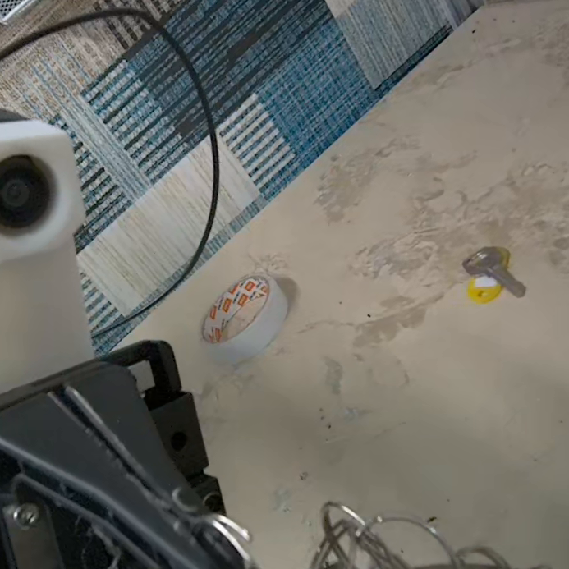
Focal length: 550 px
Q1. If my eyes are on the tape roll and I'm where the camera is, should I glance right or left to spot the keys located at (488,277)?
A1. Right

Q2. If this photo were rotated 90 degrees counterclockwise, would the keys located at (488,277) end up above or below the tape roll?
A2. Above

